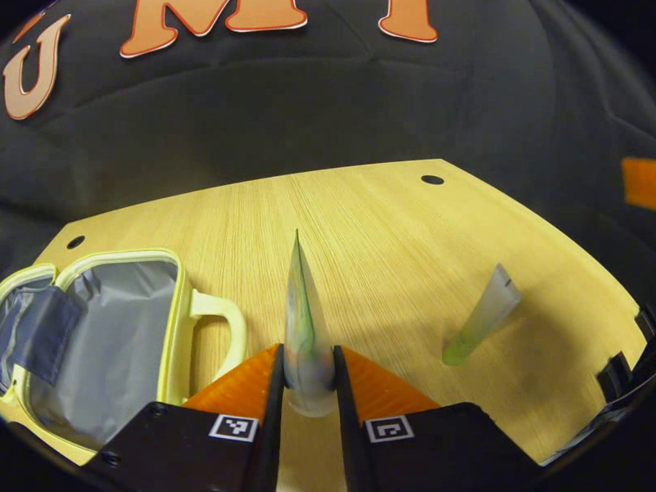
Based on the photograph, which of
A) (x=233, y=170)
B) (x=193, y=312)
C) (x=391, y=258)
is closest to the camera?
(x=193, y=312)

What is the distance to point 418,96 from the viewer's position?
20.58 inches

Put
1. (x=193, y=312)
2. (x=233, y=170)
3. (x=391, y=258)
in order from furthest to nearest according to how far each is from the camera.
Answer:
(x=233, y=170) → (x=391, y=258) → (x=193, y=312)

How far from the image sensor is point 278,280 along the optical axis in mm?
336

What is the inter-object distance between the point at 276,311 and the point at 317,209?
0.256 metres

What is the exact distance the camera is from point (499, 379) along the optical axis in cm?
20.0

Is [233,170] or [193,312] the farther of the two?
[233,170]

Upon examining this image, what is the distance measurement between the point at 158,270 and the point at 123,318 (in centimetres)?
9.6

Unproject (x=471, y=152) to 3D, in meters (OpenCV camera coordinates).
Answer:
(0.467, -0.333, 0.703)

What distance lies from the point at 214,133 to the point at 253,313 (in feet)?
1.413

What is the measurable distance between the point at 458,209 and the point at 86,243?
0.815 metres

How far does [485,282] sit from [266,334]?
29.7 cm

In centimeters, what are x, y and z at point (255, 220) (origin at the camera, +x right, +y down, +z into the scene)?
(-13.2, -5.2, 45.9)

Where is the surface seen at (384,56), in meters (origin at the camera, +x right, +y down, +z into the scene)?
(0.135, -0.472, 0.424)

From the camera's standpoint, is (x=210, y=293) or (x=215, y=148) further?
(x=215, y=148)

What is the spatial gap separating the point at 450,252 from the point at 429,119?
44.9cm

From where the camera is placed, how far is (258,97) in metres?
0.441

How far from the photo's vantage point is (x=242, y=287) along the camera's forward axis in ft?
1.065

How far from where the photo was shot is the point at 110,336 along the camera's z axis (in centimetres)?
23.1

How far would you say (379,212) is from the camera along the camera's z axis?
47.0 centimetres

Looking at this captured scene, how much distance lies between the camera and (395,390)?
0.093 meters

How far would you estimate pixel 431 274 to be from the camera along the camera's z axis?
33.7 cm
